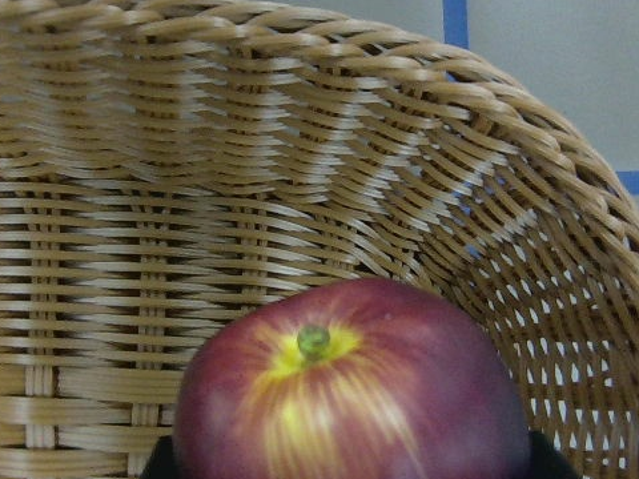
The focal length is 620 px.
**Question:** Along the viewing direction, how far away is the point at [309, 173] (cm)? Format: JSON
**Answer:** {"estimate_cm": 19.9}

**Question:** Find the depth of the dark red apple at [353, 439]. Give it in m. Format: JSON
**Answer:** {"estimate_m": 0.119}

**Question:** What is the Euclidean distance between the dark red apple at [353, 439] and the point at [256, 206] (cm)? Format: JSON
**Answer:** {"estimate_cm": 10.4}

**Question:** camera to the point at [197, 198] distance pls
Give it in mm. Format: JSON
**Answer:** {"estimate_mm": 203}

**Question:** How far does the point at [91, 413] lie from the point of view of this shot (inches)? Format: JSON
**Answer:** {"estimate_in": 7.5}

